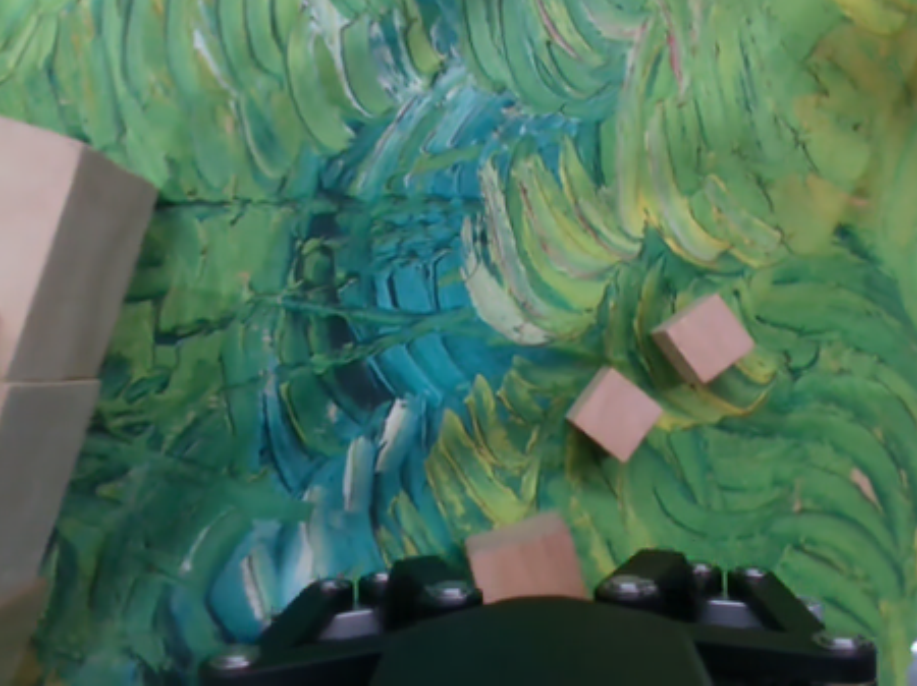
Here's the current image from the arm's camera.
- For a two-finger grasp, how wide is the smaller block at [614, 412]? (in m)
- 0.022 m
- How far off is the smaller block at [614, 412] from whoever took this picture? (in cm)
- 27.1 cm
